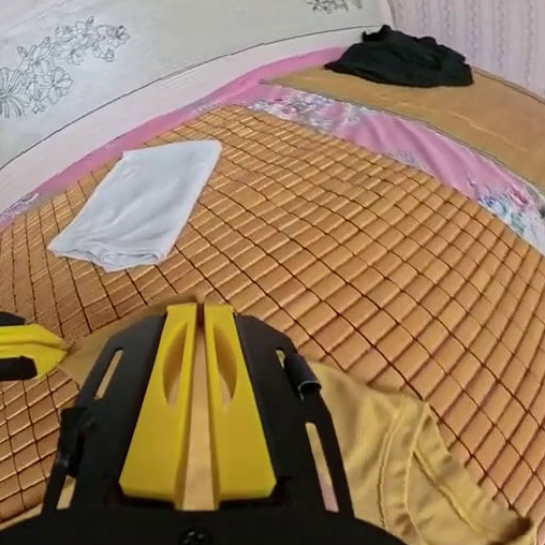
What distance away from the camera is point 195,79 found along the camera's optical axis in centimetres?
78.3

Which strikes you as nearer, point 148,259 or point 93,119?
point 148,259

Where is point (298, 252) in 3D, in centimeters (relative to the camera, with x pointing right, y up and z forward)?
(3.2, 2.4, 36.3)

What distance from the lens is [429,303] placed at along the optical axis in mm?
307

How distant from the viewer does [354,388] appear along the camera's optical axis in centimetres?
25.4

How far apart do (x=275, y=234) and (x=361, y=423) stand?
9.59 inches

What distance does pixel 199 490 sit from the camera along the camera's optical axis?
0.204 m

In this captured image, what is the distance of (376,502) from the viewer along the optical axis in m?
0.191

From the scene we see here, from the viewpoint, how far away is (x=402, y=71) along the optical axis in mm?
784

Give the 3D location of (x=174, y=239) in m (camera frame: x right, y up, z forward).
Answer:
(-0.133, 0.047, 0.398)

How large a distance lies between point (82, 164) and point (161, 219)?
18.00 inches

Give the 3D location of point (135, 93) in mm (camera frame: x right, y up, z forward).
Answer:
(-346, 508, 701)

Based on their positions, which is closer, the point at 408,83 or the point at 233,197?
the point at 233,197

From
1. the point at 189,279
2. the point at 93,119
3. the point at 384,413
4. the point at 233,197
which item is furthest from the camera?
the point at 93,119

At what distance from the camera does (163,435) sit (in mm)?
61

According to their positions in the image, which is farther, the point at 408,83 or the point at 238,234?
the point at 408,83

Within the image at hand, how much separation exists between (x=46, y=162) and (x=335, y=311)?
82.3 centimetres

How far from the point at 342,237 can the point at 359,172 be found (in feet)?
0.530

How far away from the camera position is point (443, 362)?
26.4cm

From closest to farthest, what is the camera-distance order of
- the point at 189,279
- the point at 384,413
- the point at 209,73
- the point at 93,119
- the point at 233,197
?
the point at 384,413 → the point at 189,279 → the point at 233,197 → the point at 93,119 → the point at 209,73

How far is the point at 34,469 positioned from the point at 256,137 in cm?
64.9

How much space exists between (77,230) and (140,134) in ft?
1.328

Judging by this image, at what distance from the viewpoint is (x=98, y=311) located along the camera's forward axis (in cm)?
33.1
